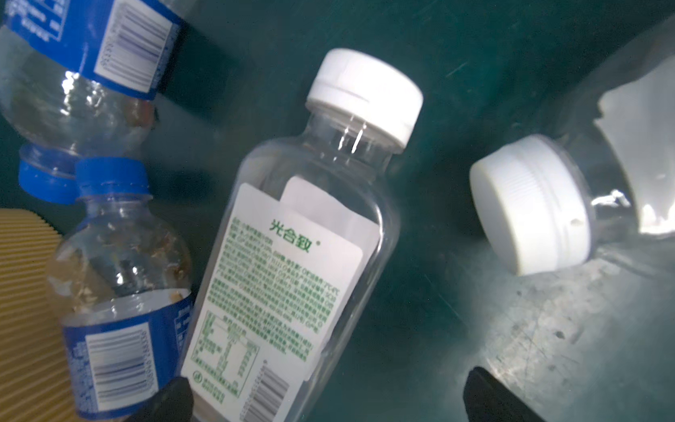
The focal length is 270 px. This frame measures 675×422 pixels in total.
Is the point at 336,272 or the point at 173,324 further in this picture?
the point at 173,324

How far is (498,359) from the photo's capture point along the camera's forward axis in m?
0.12

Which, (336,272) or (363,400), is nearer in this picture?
(336,272)

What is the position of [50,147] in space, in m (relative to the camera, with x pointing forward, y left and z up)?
(0.115, 0.128, 0.027)

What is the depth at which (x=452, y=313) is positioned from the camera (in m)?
0.12

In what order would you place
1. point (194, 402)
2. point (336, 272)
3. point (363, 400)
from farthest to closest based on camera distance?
point (363, 400)
point (194, 402)
point (336, 272)

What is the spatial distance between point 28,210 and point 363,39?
285mm

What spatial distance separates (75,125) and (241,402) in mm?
132

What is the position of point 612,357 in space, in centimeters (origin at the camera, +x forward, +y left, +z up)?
(10.8, -10.7, -5.3)

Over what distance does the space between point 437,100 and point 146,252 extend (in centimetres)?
15.1

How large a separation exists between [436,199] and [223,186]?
0.11 m

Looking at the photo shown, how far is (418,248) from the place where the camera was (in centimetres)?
12.6

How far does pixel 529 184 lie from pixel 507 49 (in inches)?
2.31

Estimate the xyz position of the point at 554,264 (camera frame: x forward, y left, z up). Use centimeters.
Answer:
(8.4, -6.5, -1.5)

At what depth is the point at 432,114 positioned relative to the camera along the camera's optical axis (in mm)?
123

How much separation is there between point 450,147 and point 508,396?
0.09 meters

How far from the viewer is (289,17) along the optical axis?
0.14 metres

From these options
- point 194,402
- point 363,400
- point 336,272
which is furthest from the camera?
point 363,400

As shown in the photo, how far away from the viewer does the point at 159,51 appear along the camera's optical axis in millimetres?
120

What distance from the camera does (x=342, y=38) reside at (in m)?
0.13

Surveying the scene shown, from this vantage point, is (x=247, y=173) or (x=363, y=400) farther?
(x=363, y=400)

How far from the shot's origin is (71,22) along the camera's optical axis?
10.0 centimetres

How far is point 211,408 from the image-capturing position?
0.382 feet
